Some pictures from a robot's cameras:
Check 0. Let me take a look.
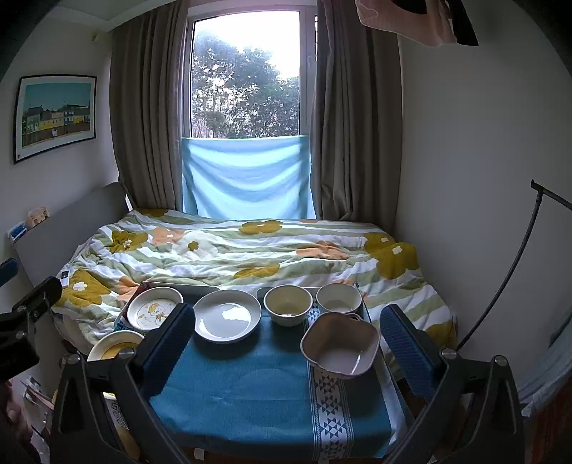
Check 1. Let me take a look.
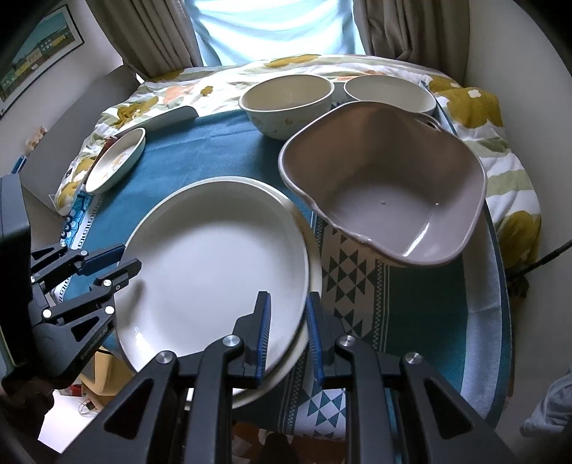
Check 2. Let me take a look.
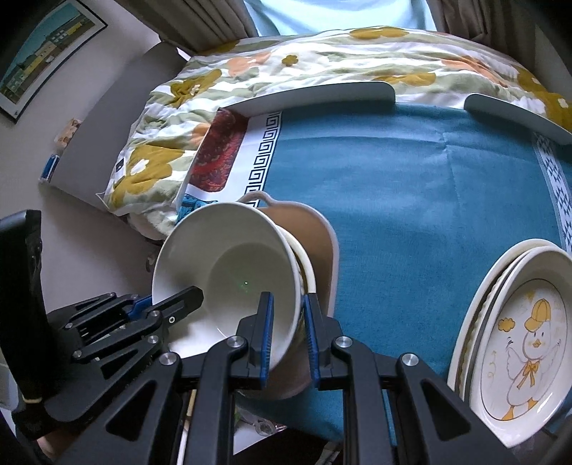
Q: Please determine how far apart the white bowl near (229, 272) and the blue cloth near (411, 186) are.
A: Looks like 19.1 cm.
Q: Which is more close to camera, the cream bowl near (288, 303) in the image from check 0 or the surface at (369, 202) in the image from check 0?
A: The cream bowl near (288, 303) in the image from check 0, it seems.
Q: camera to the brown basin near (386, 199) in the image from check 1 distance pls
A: Around 18.7 cm.
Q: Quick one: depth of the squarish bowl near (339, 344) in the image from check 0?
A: Close to 44.8 cm.
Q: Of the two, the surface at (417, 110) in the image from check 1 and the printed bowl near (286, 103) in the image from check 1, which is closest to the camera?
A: The surface at (417, 110) in the image from check 1 sits closer.
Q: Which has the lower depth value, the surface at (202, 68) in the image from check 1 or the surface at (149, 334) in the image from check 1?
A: I'd say the surface at (149, 334) in the image from check 1.
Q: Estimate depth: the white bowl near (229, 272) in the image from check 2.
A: It's 16.8 cm away.
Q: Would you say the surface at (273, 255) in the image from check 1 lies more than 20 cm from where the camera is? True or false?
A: False
